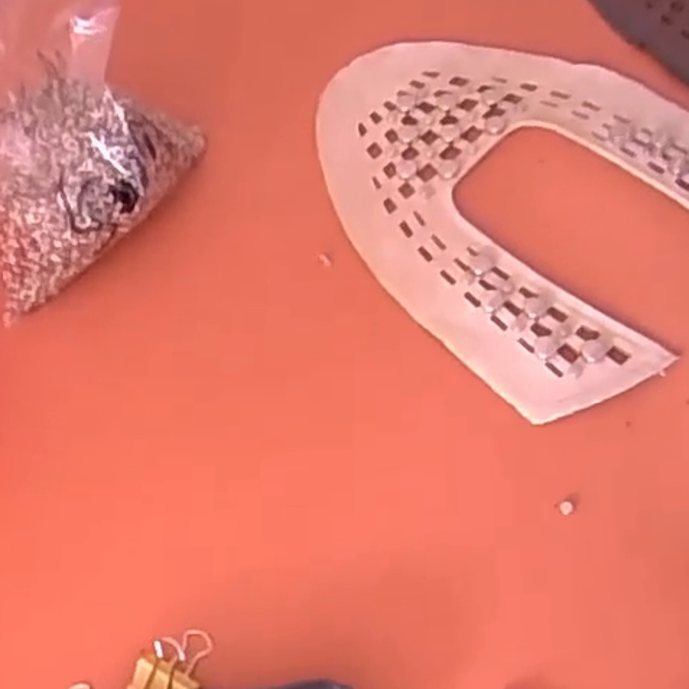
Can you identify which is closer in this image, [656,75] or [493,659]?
[493,659]

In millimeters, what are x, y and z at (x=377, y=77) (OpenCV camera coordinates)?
(20, -155, 515)

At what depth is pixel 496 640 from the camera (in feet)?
1.157

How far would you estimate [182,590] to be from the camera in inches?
15.63

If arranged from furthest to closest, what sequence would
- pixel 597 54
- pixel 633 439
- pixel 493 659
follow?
1. pixel 597 54
2. pixel 633 439
3. pixel 493 659

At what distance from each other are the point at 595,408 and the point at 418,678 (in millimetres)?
146

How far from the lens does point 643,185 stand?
1.478 ft

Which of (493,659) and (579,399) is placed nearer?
(493,659)

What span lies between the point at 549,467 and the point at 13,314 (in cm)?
28.3

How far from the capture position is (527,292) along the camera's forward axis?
43.7cm

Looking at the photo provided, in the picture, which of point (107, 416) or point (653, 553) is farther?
point (107, 416)

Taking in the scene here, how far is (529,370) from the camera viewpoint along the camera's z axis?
41.7cm

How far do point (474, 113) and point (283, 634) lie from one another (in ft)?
0.979

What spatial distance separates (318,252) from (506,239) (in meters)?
0.099

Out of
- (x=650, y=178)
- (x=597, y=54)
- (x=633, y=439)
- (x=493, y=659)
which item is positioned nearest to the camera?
(x=493, y=659)

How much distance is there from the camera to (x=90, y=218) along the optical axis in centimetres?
44.2

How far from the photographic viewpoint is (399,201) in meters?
0.477

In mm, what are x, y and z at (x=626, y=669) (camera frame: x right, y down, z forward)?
(111, 128, 337)

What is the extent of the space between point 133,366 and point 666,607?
28.0 cm

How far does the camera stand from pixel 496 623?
0.356m

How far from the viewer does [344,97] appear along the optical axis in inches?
20.19

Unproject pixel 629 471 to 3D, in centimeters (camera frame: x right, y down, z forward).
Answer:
(12.7, 5.7, 38.4)

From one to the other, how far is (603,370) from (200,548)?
20.5 cm
